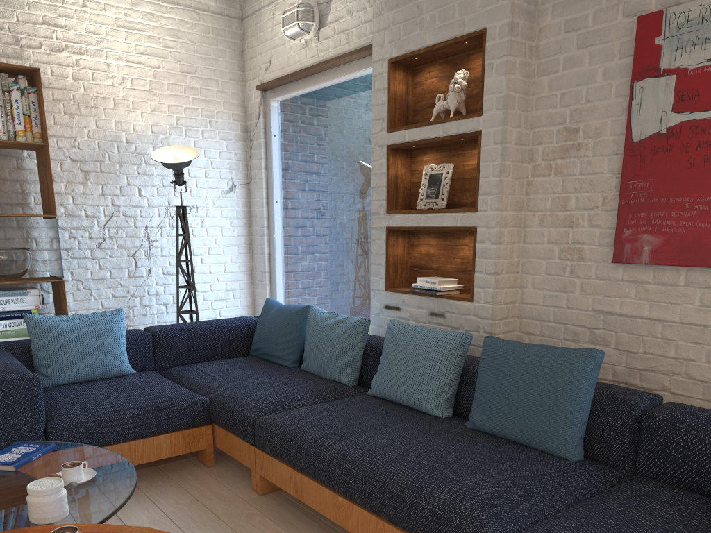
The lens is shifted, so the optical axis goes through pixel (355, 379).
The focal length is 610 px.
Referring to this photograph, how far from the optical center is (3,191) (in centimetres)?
396

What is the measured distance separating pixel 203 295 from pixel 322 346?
1908mm

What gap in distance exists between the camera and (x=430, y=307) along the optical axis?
10.9 ft

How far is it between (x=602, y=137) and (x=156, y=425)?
245 centimetres

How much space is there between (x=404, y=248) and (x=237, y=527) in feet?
6.21

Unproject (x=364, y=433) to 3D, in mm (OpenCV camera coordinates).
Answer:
(36, 225, 2519)

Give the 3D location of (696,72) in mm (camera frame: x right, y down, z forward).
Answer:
(1260, -1133, 2235)

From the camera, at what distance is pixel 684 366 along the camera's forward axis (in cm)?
246

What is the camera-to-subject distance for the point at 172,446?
123 inches

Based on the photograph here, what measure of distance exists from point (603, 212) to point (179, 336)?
254 cm

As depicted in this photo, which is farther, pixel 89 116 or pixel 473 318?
pixel 89 116

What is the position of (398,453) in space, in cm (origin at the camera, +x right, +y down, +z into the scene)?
(16, 28, 230)

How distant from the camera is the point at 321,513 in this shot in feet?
8.19

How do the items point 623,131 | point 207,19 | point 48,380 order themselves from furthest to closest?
1. point 207,19
2. point 48,380
3. point 623,131

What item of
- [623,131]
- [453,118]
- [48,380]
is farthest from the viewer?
[48,380]

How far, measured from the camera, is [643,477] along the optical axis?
2160 mm

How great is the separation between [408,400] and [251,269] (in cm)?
280

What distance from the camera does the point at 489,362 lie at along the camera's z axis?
254cm

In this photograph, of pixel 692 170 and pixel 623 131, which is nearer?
pixel 692 170

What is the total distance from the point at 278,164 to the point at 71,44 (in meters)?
1.58

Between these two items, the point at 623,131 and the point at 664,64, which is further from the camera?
the point at 623,131

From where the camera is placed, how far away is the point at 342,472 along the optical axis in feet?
7.57

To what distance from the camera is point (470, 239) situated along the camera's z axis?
3.24m
